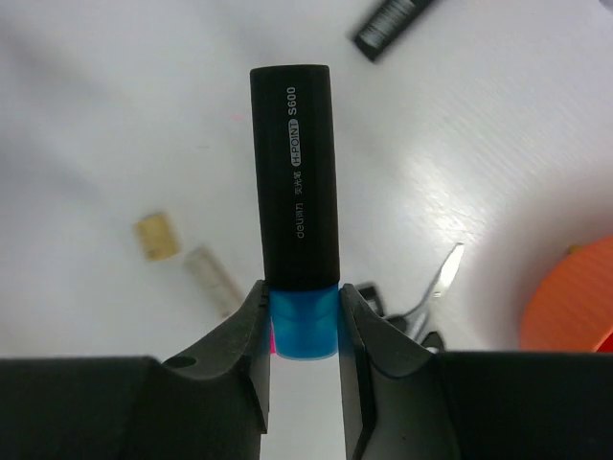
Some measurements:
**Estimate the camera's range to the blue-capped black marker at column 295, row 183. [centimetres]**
12.2cm

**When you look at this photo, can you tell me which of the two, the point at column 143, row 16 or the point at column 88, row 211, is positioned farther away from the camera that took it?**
The point at column 88, row 211

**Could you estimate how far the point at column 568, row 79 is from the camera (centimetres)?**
22.5cm

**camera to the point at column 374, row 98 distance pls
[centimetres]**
24.6cm

